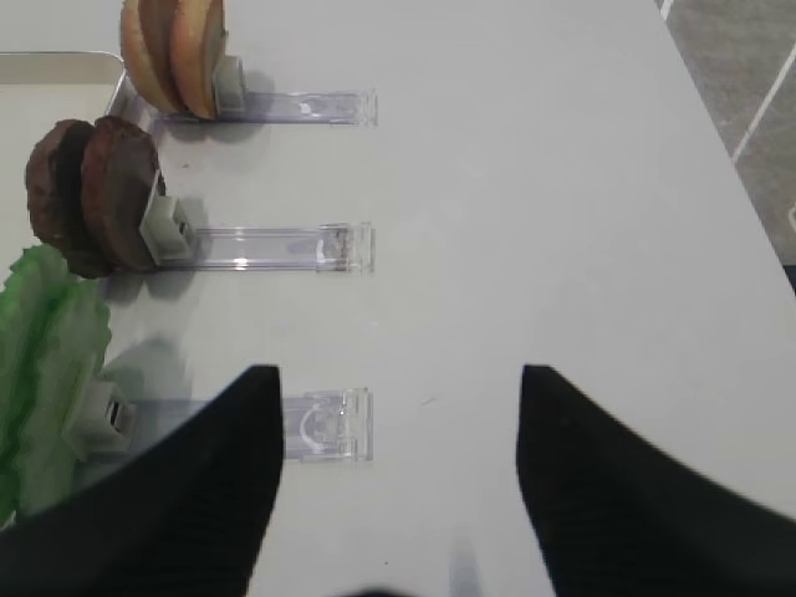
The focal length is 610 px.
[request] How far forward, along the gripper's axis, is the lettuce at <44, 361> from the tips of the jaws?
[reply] 0.112 m
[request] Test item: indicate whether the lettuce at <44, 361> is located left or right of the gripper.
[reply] left
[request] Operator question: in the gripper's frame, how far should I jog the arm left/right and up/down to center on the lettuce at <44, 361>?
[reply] left: 0.142 m, down: 0.053 m
